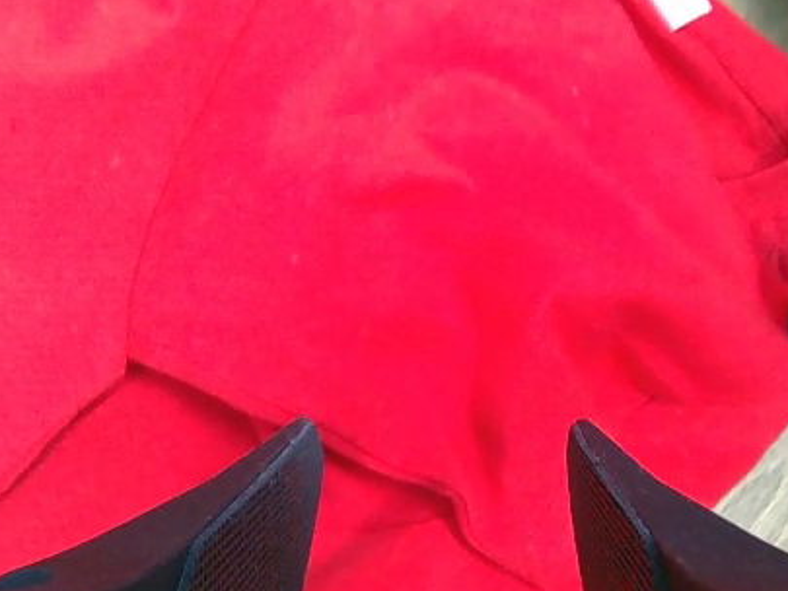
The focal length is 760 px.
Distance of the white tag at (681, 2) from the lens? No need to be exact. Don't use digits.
Twenty-six centimetres
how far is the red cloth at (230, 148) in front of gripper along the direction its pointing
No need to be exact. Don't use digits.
Nine centimetres
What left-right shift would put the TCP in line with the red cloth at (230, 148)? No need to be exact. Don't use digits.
Left: six centimetres
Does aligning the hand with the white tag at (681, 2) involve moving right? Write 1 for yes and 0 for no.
1
